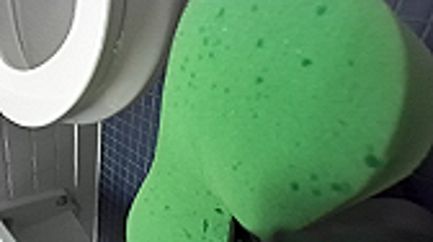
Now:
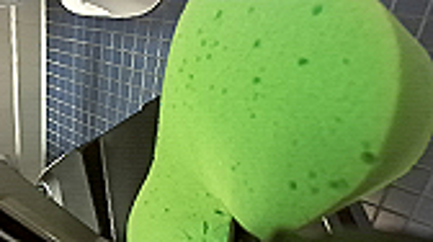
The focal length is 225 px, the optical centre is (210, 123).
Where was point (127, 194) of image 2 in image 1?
out of view
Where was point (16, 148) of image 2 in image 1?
[74, 182]
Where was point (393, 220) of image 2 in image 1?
out of view
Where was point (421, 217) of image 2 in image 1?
out of view
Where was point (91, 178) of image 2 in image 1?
out of view
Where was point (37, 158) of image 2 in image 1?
[92, 189]
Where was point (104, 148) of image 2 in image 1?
out of view
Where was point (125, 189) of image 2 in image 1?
out of view
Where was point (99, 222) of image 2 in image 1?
out of view
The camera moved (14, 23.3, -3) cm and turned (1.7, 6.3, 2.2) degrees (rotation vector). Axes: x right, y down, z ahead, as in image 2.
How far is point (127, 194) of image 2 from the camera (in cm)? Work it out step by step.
Same point in image 1: out of view, so can't triangulate
Depth ≈ 45.0 cm
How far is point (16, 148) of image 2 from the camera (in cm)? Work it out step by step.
Same point in image 1: (74, 182)
Lens distortion: small
Without the rotation = (74, 182) rotated by (-1.7, -6.3, -2.2) degrees = (39, 200)
Parallax in y = 200 − 148 = 52 px
Pixels from centre = 200 − 123 = 77 px
Depth = (focal length × move down − pixels from centre × move ahead) ÷ parallax = (225 × 23.3 − 77 × (-3)) ÷ 52 = (5242.5 − (-231)) ÷ 52 = 5473.5 ÷ 52 = 105.3 cm
